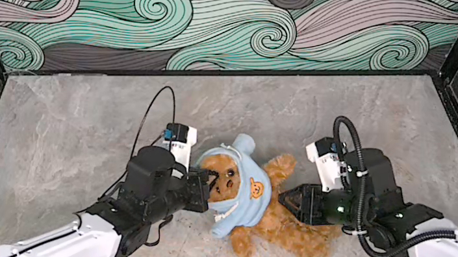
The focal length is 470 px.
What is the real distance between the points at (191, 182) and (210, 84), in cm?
48.6
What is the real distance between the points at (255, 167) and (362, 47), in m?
0.546
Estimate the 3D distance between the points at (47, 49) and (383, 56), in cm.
87.9
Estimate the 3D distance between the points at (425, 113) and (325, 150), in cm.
49.9
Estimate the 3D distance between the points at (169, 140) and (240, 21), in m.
0.499
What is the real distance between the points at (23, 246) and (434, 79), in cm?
110.1
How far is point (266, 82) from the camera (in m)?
1.219
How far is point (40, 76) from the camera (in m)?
1.240
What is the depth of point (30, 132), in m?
1.116
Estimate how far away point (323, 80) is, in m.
1.223
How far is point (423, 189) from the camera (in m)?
1.014
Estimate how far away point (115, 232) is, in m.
0.619
